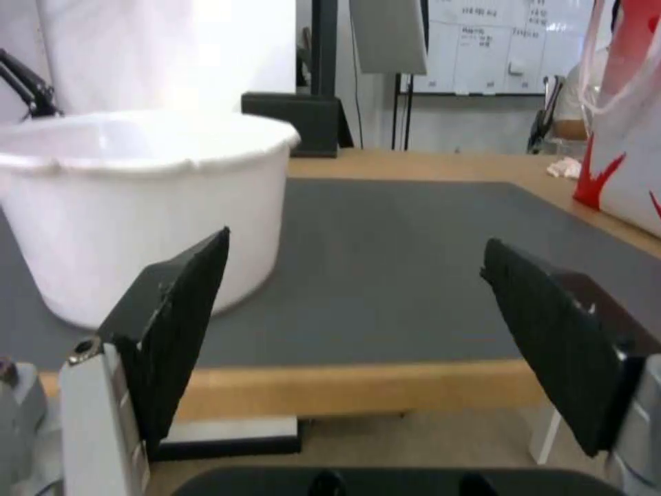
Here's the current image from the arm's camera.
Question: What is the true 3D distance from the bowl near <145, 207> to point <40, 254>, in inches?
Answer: Looks like 3.4 inches.

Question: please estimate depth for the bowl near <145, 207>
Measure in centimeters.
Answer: Roughly 20.4 centimeters.

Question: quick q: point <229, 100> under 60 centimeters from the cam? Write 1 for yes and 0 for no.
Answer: 0

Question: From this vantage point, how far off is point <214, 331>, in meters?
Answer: Maybe 0.251 meters.

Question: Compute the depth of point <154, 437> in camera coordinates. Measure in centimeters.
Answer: Roughly 8.3 centimeters.

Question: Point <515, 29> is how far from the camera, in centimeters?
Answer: Depth: 287.5 centimeters.

